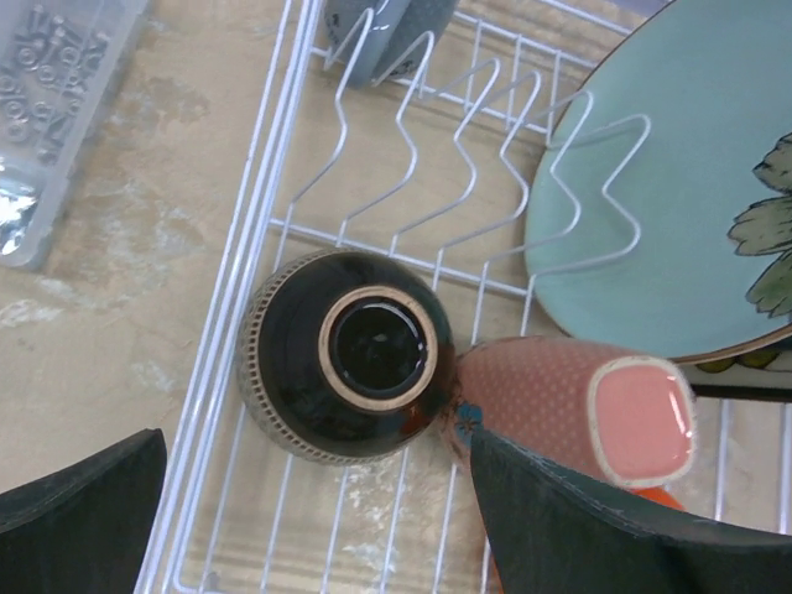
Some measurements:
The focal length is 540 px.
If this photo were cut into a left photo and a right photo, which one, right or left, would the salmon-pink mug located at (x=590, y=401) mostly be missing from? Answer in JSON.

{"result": "left"}

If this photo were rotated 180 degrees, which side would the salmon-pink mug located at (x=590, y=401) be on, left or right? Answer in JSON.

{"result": "left"}

